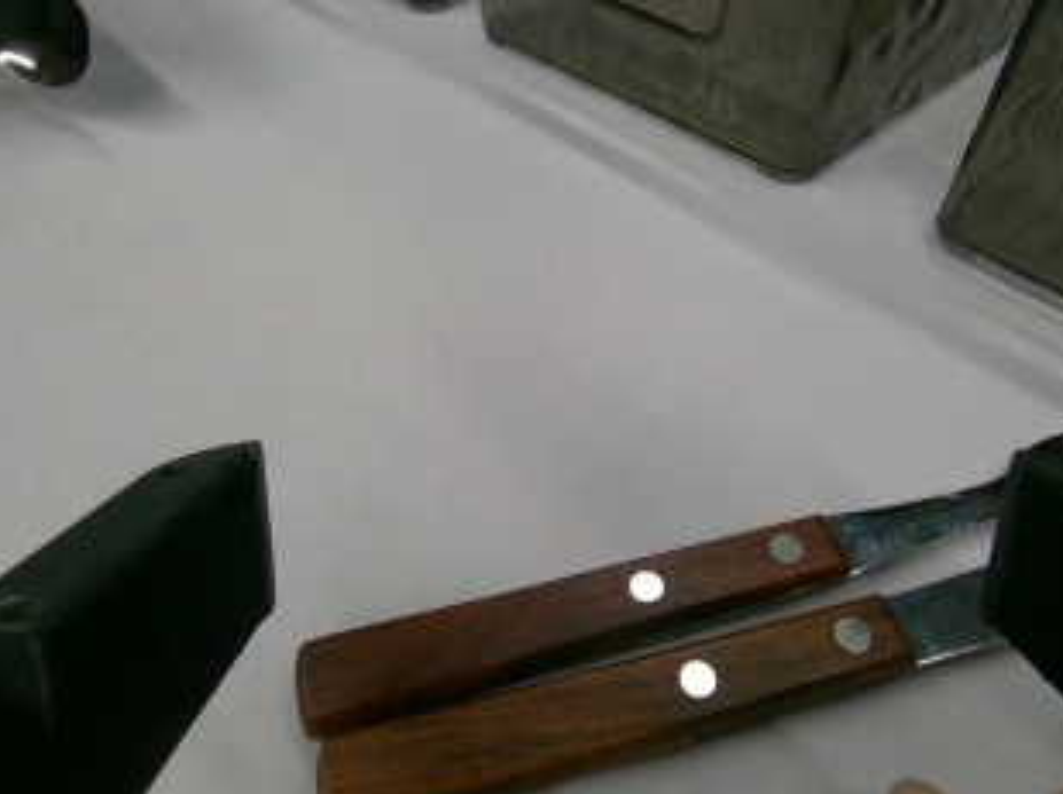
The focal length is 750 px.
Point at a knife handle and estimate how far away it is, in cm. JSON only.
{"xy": [390, 668], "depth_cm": 12.1}
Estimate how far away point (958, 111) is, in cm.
23.7
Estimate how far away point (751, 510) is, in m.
0.15
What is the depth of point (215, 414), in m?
0.17
